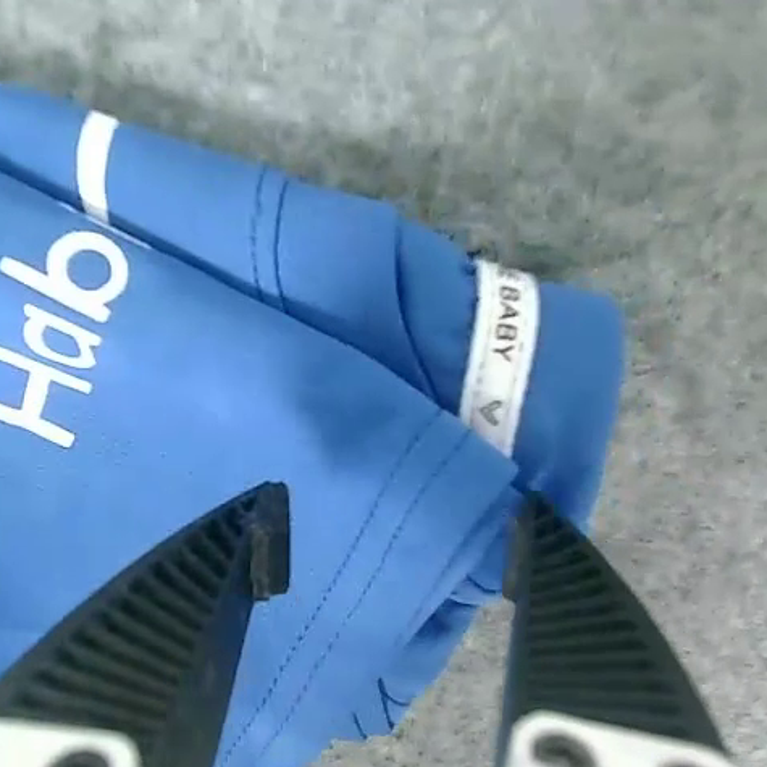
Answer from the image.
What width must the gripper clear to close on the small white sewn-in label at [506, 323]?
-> 0.5 inches
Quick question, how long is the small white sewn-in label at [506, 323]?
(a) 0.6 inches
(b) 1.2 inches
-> (b) 1.2 inches
